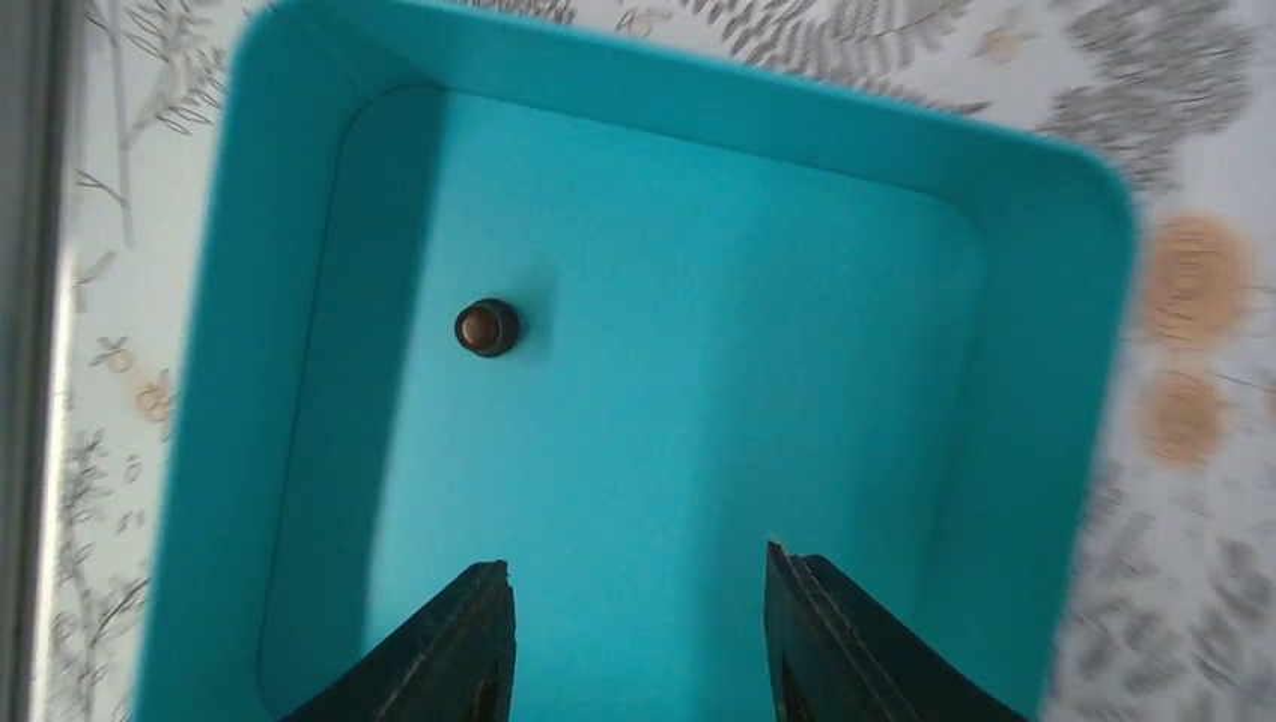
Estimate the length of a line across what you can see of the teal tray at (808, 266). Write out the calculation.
Actual span ≈ 18.7 cm
Opposite edges: (189, 347), (1085, 480)
Span in pixels = √((1085 − 189)² + (480 − 347)²) = 906 px
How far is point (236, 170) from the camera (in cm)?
12.7
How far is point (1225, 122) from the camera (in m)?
0.192
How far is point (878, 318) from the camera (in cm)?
18.5
